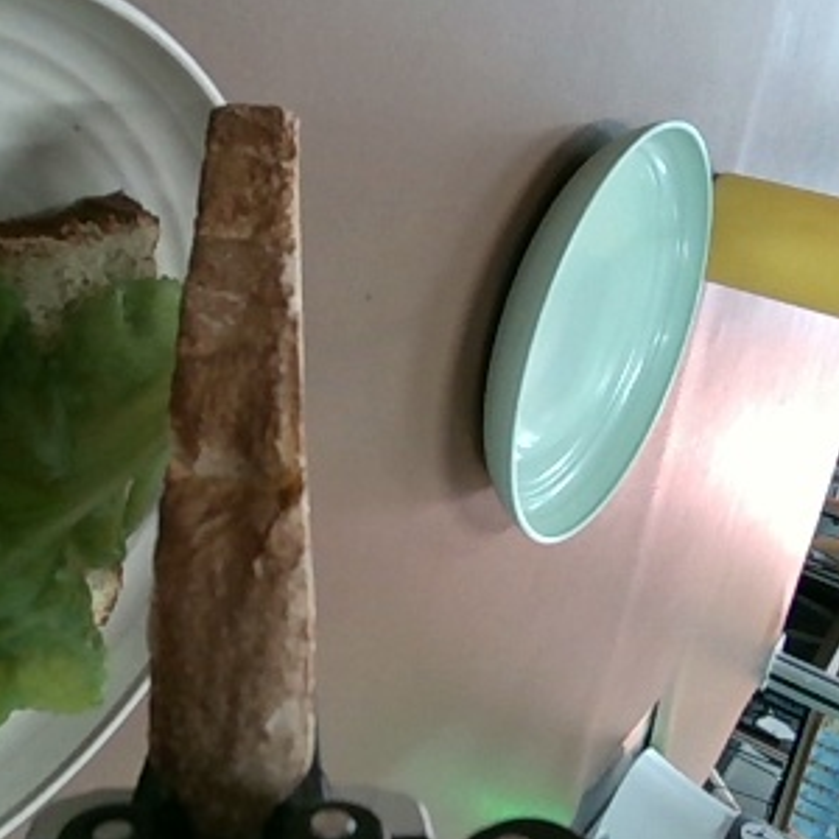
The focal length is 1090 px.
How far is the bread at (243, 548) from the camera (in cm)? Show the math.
Physical size ≈ 1.7 cm
Edge pixels: (158, 548), (309, 548)
Size in the image = 309 - 158 = 151 px
Distance from the camera = focal length · physical size / size in the image = 1090 · 1.7 / 151 = 12.3 cm
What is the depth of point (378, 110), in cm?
33.2
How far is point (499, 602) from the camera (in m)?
0.548
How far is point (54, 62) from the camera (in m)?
0.216
